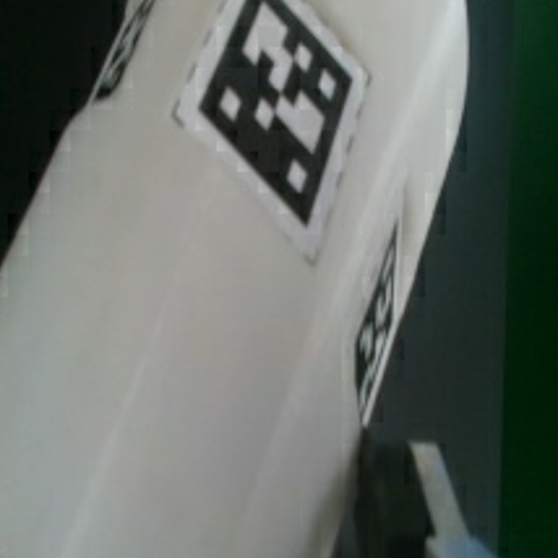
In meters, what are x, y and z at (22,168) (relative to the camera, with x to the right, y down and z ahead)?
(-0.063, -0.015, 0.102)

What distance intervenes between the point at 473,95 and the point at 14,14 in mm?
382

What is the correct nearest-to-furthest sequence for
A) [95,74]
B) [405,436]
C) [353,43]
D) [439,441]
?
[353,43], [95,74], [405,436], [439,441]

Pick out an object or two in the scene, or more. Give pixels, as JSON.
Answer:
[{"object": "shade", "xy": [222, 324]}]

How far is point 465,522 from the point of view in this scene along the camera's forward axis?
28.1 cm

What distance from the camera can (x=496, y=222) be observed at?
1.340 ft

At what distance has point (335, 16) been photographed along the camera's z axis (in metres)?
0.08

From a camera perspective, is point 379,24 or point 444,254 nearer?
point 379,24

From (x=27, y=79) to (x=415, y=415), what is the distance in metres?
0.21

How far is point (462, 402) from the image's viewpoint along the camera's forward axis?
30.0 centimetres

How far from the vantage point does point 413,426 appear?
0.24 metres

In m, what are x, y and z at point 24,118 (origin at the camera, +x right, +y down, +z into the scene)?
(-0.063, -0.023, 0.104)

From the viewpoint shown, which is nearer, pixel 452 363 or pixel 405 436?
pixel 405 436

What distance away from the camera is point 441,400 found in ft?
0.90

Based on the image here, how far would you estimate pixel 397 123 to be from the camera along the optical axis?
0.08 m

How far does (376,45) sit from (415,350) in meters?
0.19

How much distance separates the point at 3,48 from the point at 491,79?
46.3 centimetres

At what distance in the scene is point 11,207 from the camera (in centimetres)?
10.0
